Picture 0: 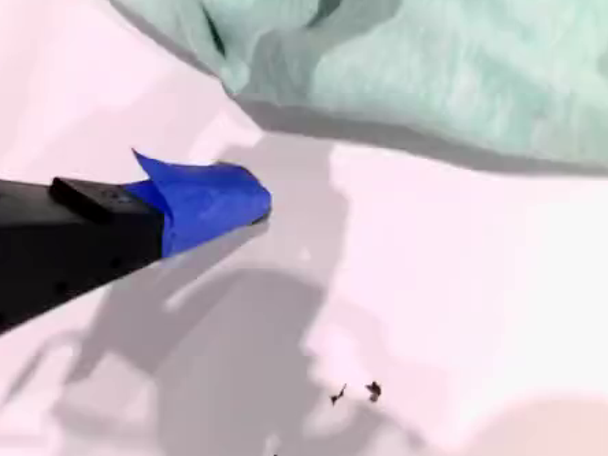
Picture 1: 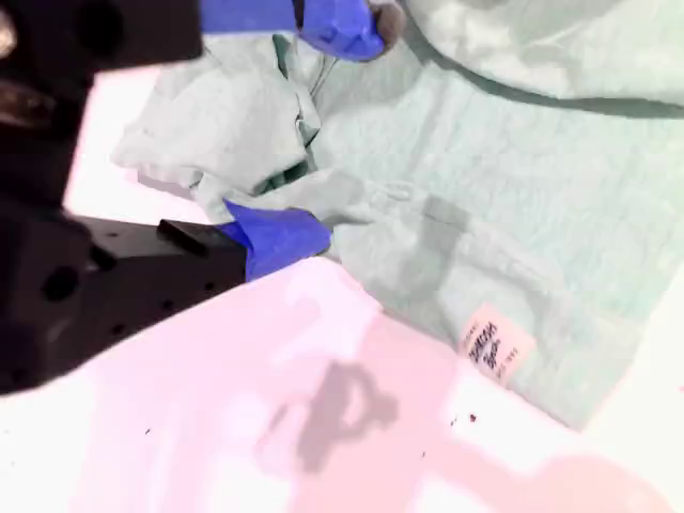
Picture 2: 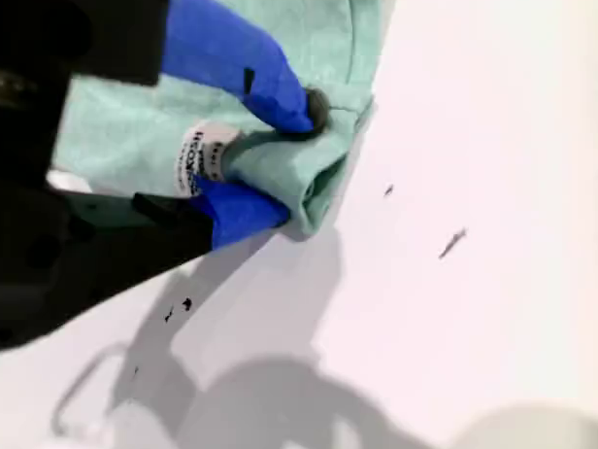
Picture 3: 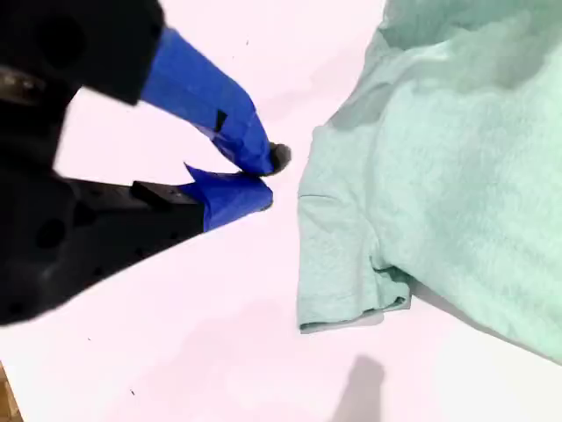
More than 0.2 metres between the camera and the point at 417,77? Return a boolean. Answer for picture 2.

false

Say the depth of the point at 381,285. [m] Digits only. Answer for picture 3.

0.159

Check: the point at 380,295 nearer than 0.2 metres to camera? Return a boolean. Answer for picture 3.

true

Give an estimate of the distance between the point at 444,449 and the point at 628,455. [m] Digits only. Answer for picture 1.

0.054

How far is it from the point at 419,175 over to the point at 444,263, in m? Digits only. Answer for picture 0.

0.014

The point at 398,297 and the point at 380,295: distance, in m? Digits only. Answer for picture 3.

0.008

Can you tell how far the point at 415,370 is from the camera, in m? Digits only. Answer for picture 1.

0.148

